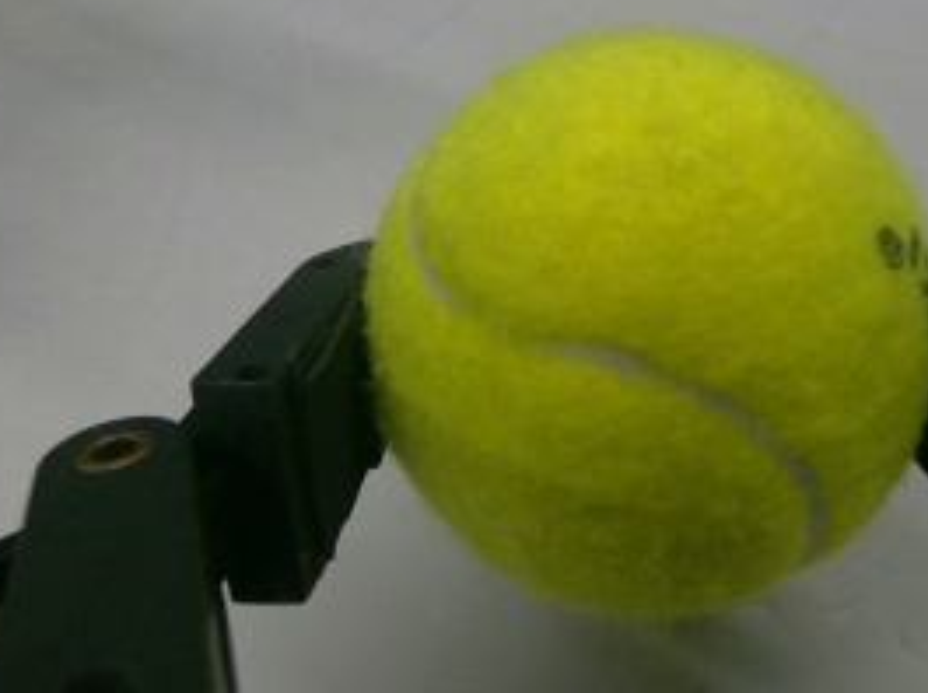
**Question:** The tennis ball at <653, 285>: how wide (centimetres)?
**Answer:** 4.8 cm

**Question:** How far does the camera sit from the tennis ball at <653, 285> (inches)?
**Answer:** 2.1 in

